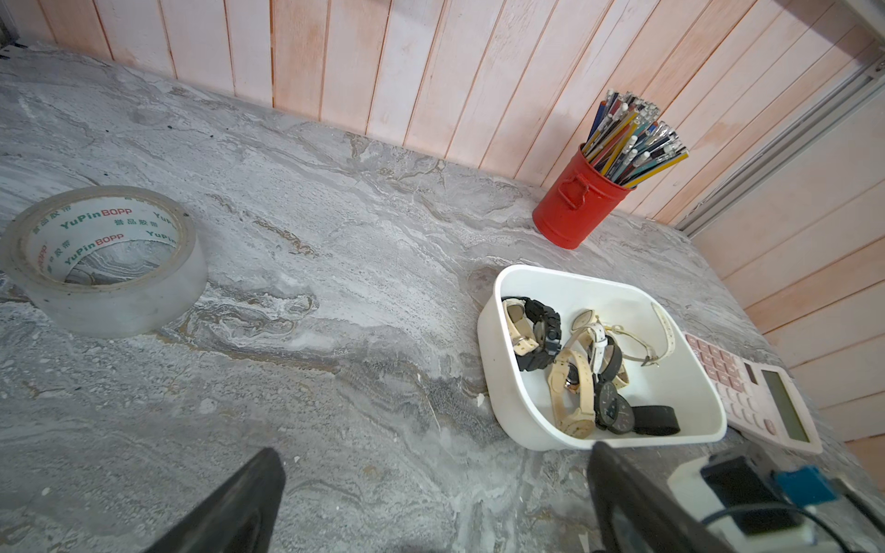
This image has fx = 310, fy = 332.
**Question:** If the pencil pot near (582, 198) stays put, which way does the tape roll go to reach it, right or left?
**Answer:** Right.

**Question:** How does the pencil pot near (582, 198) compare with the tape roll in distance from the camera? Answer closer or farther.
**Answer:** Farther.

